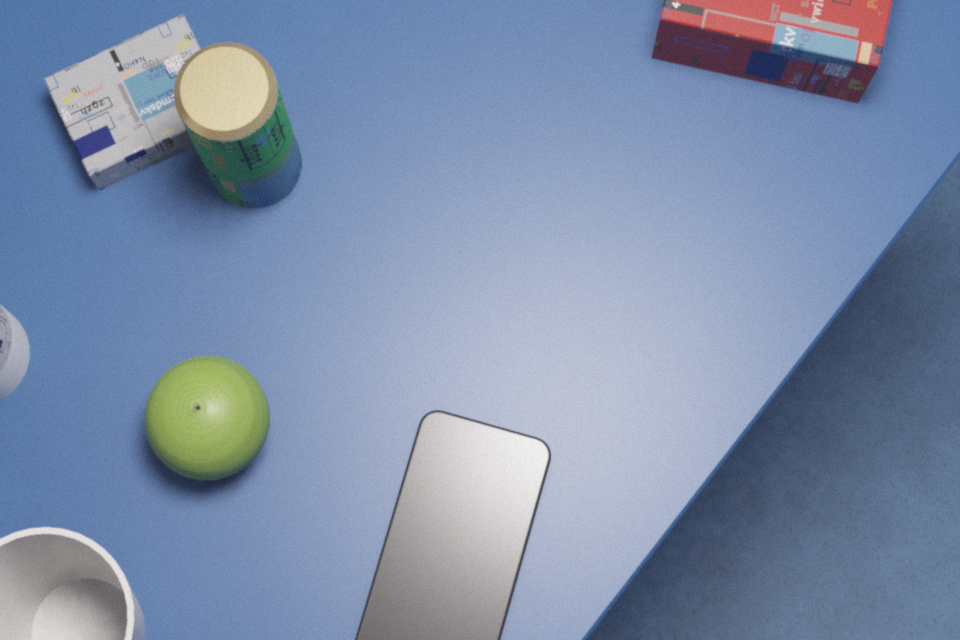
Query: How far is the can at x=239, y=124 from me, looking through this camera? Give it in meters.
Result: 0.960 meters
Query: The spot at pixel x=740, y=518 — depth? Give it in meters.
Result: 1.785 meters
Query: Can you tell how far the box at x=126, y=103 is from the camera? Give it in meters.
Result: 1.072 meters
Query: What distance is the spot at pixel x=278, y=53 from the camera at? Give it in meters.
Result: 1.110 meters
Query: Tell me how far into the scene the spot at pixel x=22, y=445 sits, measured from the camera. Give it in meters.
Result: 1.061 meters
Query: Are the camera and the spot at pixel x=519, y=549 separated by more than 0.5 meters? Write 1 for yes and 0 for no.
Result: 1
